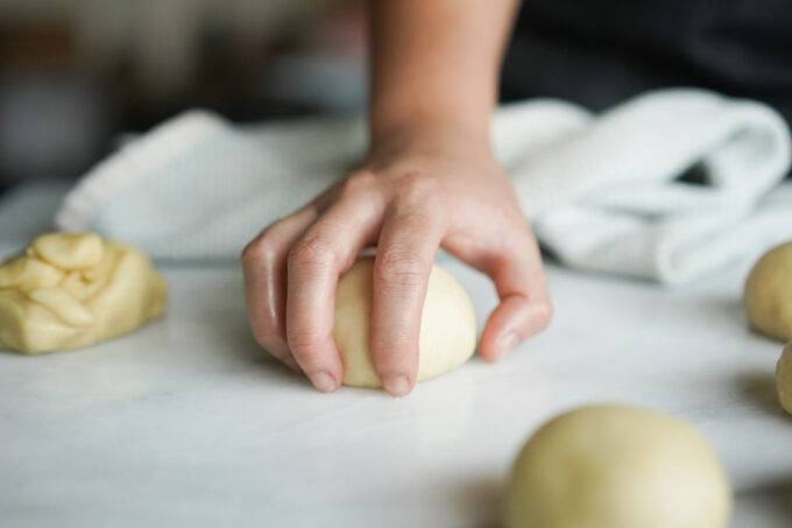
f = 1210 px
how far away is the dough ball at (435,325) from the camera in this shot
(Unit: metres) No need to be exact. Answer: 0.45 metres from the camera.
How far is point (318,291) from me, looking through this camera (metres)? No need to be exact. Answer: Roughly 0.43 metres from the viewpoint.
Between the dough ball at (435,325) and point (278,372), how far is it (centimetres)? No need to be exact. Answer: About 6 centimetres apart.
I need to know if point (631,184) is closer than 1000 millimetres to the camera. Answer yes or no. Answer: yes
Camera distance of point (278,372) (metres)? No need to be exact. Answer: 0.46 metres, roughly.
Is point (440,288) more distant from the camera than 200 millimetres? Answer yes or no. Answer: yes
